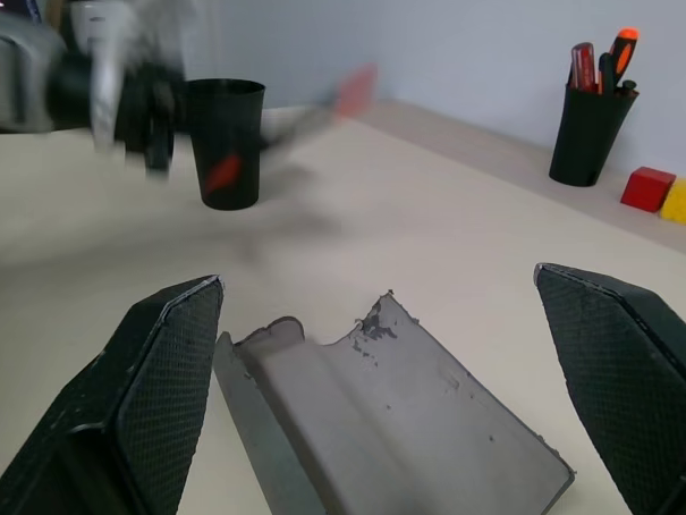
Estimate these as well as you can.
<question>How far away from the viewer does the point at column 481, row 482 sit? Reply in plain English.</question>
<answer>About 9 inches from the camera.</answer>
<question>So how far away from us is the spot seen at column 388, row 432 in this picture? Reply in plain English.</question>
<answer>The spot seen at column 388, row 432 sits about 9 inches away.</answer>
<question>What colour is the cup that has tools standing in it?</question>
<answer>Black</answer>
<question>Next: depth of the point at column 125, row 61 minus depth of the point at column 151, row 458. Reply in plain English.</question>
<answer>Estimated 8 inches.</answer>
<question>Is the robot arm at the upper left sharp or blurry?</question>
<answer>Blurry, apparently from motion</answer>
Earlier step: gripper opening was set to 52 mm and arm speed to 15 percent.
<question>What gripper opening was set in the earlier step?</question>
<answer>52 mm</answer>
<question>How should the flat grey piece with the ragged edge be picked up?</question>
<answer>Grip it gently by its straight sides and keep clear of the ragged edge.</answer>
